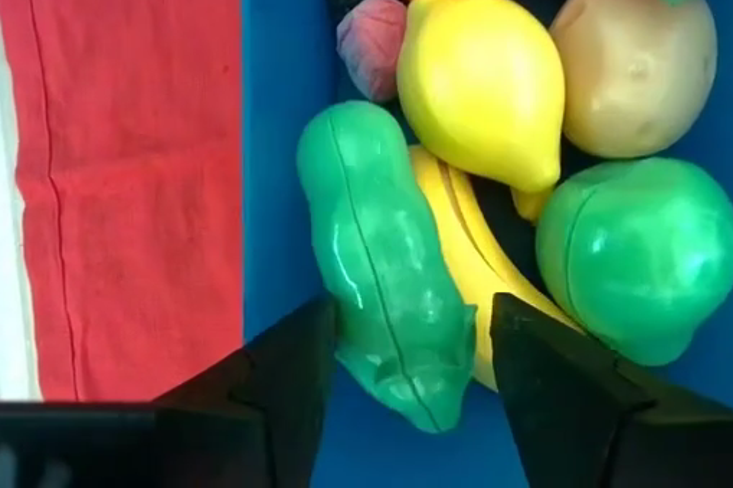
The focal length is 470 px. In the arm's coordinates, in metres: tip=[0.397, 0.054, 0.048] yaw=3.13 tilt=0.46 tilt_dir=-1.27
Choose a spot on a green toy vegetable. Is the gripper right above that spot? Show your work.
Green toy vegetable: pixel (405, 349)
Spot straight below the gripper: (416, 315)
Offset right in the image ≈ -0.002 m
Offset up in the image ≈ -0.007 m
Image right, in the arm's axes = (cos(yaw), sin(yaw)) = (cos(3.13), sin(3.13)) = (-1.000, 0.012)
Image up, in the arm's axes = (-sin(yaw), cos(yaw)) = (-0.012, -1.000)
Move = offset right × image right + offset up × image up = -0.002 × (-1.000, 0.012) + (-0.007) × (-0.012, -1.000) = (0.002, 0.007) m
Target = tip + move = (0.397, 0.054) + (0.002, 0.007) = (0.399, 0.061) m
Length of the move = √(0.002² + 0.007²) = 0.007 m
Lined up (within 0.02 m)? 0.007 < 0.02, so yes
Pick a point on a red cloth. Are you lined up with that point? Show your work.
Red cloth: pixel (124, 35)
Spot straight below the gripper: (416, 315)
Offset right in the image ≈ -0.114 m
Offset up in the image ≈ 0.102 m
Image right, in the arm's axes = (cos(yaw), sin(yaw)) = (cos(3.13), sin(3.13)) = (-1.000, 0.012)
Image up, in the arm's axes = (-sin(yaw), cos(yaw)) = (-0.012, -1.000)
Move = offset right × image right + offset up × image up = -0.114 × (-1.000, 0.012) + 0.102 × (-0.012, -1.000) = (0.113, -0.103) m
Target = tip + move = (0.397, 0.054) + (0.113, -0.103) = (0.510, -0.049) m
Length of the move = √(0.113² + (-0.103)²) = 0.153 m
Lined up (within 0.02 m)? 0.153 ≥ 0.02, so no
